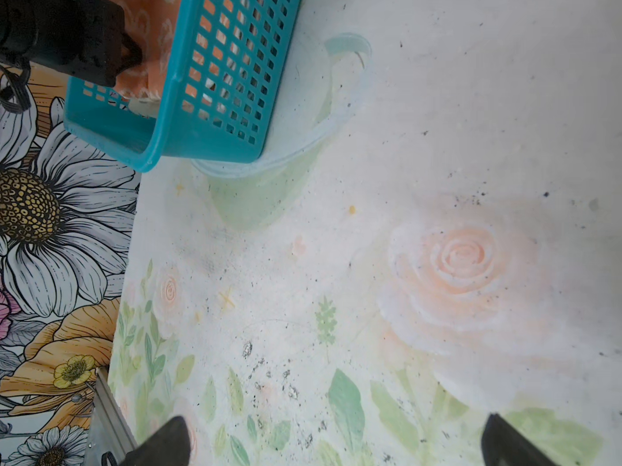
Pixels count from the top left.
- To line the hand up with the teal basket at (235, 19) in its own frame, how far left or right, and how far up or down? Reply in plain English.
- It's 71 mm left and 140 mm up.
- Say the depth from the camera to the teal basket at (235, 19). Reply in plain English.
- Looks like 221 mm.
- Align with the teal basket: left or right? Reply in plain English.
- Going by the photo, left.
